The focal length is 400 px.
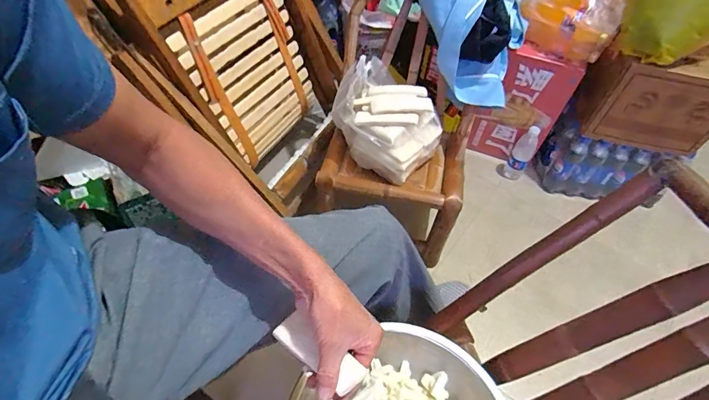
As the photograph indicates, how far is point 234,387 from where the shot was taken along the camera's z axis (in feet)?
3.017

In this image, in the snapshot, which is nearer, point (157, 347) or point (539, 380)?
point (157, 347)

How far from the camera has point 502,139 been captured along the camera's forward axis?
1.335 meters

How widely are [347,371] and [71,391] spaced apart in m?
0.257

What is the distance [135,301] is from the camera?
0.437 m

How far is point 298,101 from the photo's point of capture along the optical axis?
1.246 meters

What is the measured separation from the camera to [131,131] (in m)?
0.423

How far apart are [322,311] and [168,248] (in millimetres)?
211

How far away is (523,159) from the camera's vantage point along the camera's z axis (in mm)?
1316

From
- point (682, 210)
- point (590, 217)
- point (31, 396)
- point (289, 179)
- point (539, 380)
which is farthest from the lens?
point (682, 210)

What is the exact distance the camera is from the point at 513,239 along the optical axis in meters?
1.217

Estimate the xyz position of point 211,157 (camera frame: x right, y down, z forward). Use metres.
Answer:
(-0.163, -0.048, 0.451)

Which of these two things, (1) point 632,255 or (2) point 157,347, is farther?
(1) point 632,255

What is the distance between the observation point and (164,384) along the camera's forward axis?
0.428 meters

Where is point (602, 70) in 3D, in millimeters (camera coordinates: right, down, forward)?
(658, -344, 1054)

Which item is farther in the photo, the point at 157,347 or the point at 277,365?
the point at 277,365

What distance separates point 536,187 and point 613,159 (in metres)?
0.237

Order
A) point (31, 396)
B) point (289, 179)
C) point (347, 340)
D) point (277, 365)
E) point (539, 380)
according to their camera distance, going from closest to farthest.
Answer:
point (31, 396)
point (347, 340)
point (539, 380)
point (277, 365)
point (289, 179)

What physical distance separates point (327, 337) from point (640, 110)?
1081 mm

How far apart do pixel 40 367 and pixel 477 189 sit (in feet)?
4.060

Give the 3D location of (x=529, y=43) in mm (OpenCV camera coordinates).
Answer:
(508, -454, 1153)

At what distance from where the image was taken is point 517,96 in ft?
4.011

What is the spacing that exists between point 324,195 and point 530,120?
2.314ft
